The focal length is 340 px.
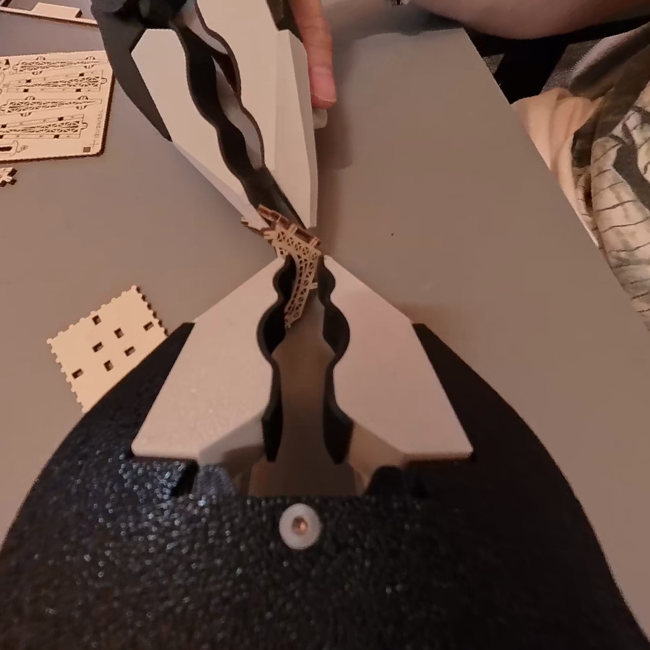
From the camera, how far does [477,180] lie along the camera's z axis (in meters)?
0.194

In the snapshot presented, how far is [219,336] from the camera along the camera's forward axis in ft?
0.297

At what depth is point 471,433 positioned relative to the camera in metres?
0.072

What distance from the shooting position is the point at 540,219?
0.189m

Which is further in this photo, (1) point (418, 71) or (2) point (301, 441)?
(1) point (418, 71)

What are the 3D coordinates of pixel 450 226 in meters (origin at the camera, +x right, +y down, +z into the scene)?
(0.068, -0.055, 0.184)

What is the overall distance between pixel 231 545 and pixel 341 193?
0.175 metres

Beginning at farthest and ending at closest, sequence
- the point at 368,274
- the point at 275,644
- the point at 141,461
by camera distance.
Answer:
the point at 368,274 > the point at 141,461 > the point at 275,644

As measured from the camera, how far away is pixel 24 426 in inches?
5.64

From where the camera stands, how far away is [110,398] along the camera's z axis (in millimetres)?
73

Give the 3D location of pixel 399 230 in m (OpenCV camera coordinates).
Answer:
(0.040, -0.052, 0.182)

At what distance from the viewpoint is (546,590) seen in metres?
0.050

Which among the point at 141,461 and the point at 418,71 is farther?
the point at 418,71

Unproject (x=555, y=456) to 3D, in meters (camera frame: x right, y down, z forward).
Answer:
(0.097, 0.054, 0.155)

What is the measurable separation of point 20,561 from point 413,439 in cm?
6.6

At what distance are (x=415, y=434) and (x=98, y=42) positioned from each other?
12.42 inches

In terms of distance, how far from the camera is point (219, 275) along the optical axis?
169mm

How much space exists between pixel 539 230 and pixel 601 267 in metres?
0.035

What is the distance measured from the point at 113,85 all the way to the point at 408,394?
0.864 feet

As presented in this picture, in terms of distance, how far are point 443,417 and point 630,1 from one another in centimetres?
37.7

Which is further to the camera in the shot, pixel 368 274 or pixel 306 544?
pixel 368 274

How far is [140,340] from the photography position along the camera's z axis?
155 millimetres

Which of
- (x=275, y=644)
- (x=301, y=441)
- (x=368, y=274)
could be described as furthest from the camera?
(x=368, y=274)
